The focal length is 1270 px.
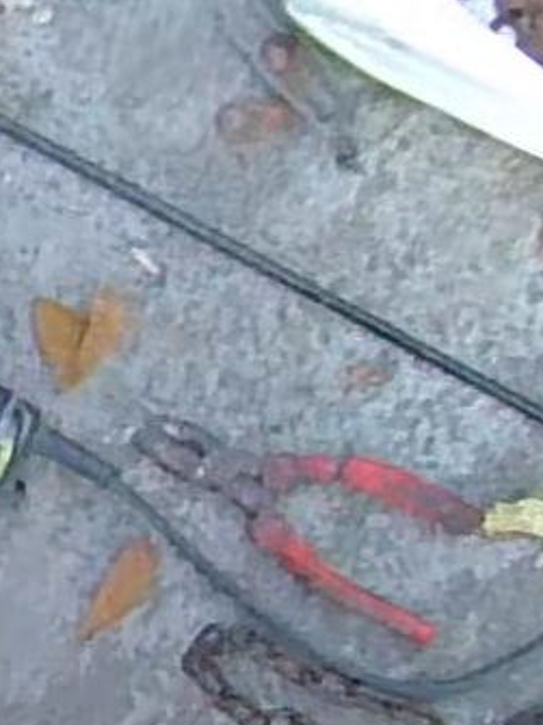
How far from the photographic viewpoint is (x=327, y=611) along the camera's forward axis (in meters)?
0.660

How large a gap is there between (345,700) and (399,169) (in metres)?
0.279

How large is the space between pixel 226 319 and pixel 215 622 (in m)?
0.159

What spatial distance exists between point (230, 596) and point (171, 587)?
1.21 inches

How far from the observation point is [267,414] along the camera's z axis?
0.674 metres

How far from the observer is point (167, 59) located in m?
0.685

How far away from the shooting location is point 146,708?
2.138ft

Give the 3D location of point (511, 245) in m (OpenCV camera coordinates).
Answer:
(0.125, -0.060, 0.696)

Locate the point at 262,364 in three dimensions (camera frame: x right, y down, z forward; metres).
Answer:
(-0.005, 0.002, 0.674)

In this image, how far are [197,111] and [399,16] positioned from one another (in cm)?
12.0

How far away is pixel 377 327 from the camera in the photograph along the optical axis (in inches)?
26.92

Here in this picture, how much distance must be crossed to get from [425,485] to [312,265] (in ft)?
0.426

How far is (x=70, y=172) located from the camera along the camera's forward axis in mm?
678

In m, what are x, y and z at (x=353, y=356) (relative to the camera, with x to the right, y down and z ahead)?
(0.042, -0.003, 0.678)

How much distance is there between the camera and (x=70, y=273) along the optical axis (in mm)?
669

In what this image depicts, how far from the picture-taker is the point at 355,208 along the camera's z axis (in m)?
0.689

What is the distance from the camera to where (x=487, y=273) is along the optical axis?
0.693 m

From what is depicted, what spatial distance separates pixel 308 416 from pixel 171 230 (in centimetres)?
12.1
